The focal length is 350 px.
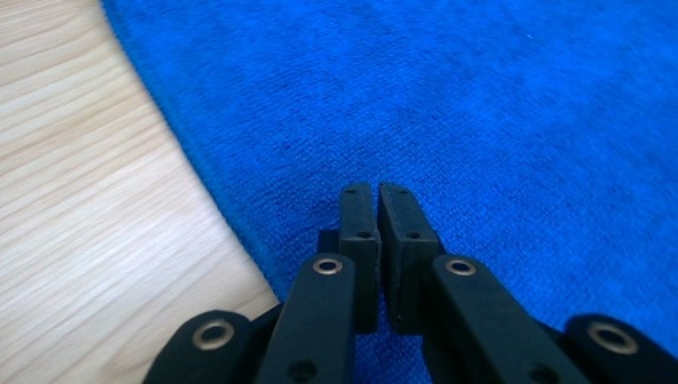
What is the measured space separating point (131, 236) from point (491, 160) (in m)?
0.159

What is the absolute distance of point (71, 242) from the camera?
0.411 feet

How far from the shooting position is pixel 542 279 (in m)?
0.137

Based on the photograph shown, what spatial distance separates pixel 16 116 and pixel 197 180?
0.085 meters

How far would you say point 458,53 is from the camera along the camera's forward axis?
7.56 inches

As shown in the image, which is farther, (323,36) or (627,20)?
(627,20)

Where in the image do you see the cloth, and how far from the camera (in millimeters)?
(480,96), 181 millimeters

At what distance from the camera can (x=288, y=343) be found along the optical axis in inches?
2.08

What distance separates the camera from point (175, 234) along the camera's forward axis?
0.132 meters

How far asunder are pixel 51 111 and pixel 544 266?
217mm

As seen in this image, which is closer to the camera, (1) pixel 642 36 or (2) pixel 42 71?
(2) pixel 42 71

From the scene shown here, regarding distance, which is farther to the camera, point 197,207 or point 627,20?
point 627,20

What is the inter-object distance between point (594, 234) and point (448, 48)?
11.9cm

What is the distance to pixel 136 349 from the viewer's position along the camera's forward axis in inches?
4.51

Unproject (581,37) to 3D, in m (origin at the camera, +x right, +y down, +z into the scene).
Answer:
(0.150, -0.095, 0.211)

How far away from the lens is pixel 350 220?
3.39 inches

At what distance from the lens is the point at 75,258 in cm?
12.3

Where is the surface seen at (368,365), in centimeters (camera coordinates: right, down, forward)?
(0.9, 5.2, 10.2)
